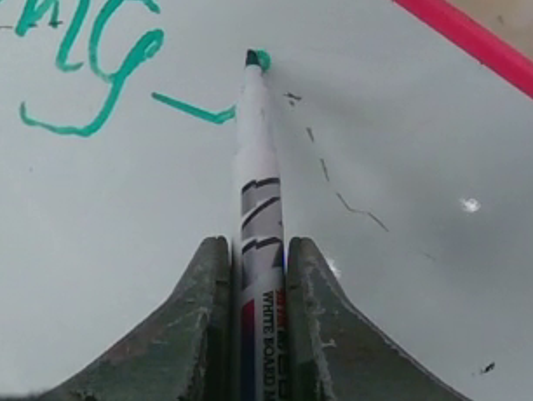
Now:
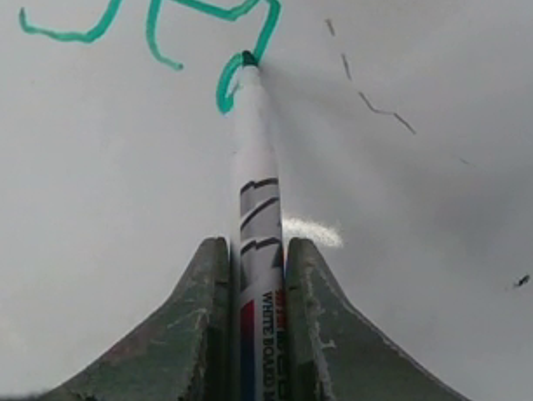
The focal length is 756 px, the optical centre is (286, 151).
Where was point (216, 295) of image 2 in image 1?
on the gripper
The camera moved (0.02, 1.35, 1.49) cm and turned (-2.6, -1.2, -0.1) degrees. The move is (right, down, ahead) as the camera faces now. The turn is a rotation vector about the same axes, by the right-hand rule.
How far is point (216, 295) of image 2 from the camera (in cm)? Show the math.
Same point in image 1: it moves with the camera, so can't triangulate
Depth by eye ~ 10.7 cm
